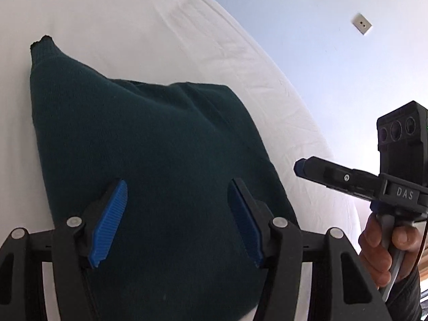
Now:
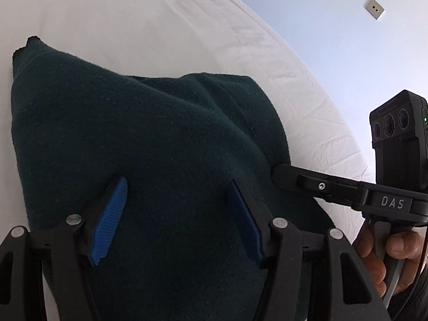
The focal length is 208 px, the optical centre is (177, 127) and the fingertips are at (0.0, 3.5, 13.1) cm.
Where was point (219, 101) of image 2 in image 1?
[199, 106]
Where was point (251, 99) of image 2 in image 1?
[227, 105]
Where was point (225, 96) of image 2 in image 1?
[204, 102]
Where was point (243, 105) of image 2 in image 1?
[220, 110]
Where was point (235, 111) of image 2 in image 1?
[214, 115]
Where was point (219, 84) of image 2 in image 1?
[200, 92]
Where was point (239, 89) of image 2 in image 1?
[217, 96]
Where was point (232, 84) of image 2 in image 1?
[211, 92]
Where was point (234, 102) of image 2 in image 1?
[213, 107]
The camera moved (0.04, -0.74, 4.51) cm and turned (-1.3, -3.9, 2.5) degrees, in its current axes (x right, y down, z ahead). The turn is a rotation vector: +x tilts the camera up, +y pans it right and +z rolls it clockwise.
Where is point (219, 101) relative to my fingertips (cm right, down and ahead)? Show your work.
Same point in image 1: (199, 106)
Lens distortion: too large to triangulate
Estimated depth ≈ 15.0 cm
Right of the camera = (x - centre x) × depth / focal length = (219 - 177) × 15.0 / 208 = 3.0 cm
Down from the camera = (y - centre y) × depth / focal length = (101 - 127) × 15.0 / 208 = -1.9 cm
From the fingertips = (right, down, depth) - fingertips = (3.0, -1.9, 15.0) - (0.0, 3.5, 13.1) = (3.0, -5.4, 1.9) cm
Between the fingers? no
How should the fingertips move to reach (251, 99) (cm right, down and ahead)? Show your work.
Same point in image 1: (227, 105)
Lens distortion: too large to triangulate
Estimated depth ≈ 16.3 cm
Right of the camera ≈ 6.1 cm
Down from the camera ≈ -2.4 cm
From the fingertips = (right, down, depth) - fingertips = (6.1, -2.4, 16.3) - (0.0, 3.5, 13.1) = (6.1, -5.9, 3.2) cm
Between the fingers? no
